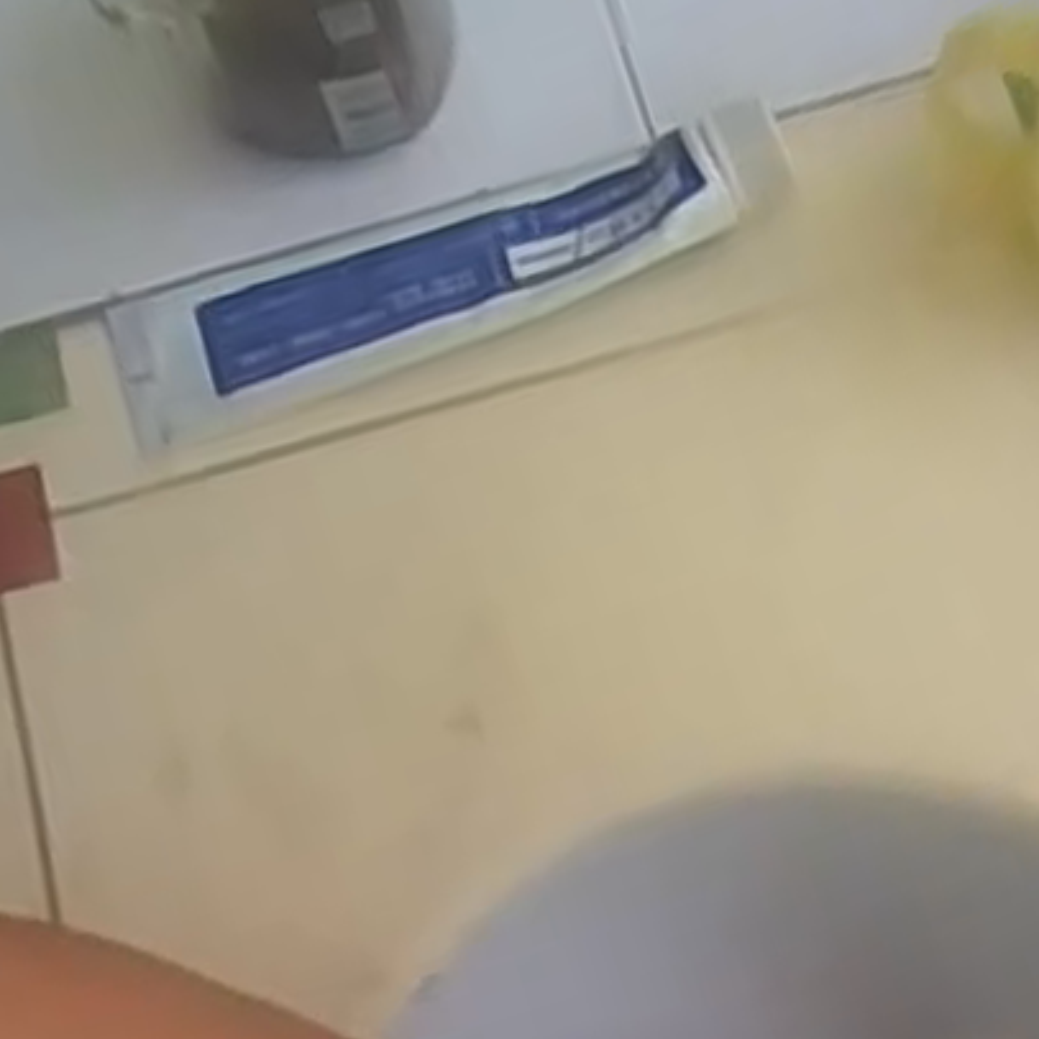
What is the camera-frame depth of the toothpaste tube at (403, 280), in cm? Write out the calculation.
Opposite edges: (121, 387), (787, 173)
Actual span across the view ≈ 21.6 cm
Span in pixels = √((787 − 121)² + (387 − 173)²) = 700 px
Focal length ≈ 1980 px
Depth = focal length × actual span ÷ span in pixels = 1980 × 21.6 ÷ 700 = 61.1 cm
